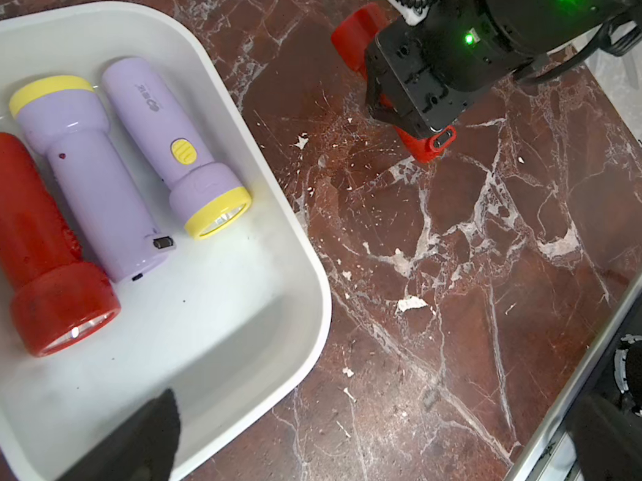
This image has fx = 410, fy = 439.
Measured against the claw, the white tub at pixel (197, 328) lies left.
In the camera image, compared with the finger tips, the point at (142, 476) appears lower.
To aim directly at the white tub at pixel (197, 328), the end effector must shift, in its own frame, down.
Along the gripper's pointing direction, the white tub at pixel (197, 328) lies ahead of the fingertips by 145 millimetres.
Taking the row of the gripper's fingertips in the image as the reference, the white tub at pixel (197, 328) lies above it.
